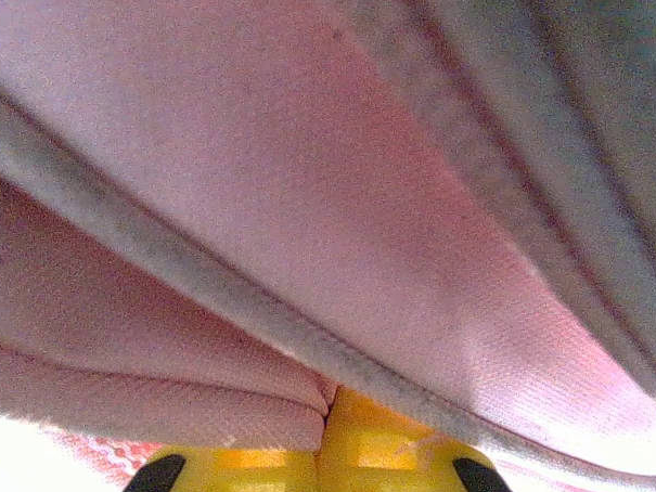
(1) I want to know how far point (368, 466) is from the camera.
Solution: 61 millimeters
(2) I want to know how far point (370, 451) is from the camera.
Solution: 67 millimeters
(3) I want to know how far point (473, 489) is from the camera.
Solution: 56 millimeters
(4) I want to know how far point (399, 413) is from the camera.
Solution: 74 millimeters
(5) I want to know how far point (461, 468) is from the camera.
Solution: 60 millimeters
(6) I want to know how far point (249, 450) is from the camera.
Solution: 64 millimeters
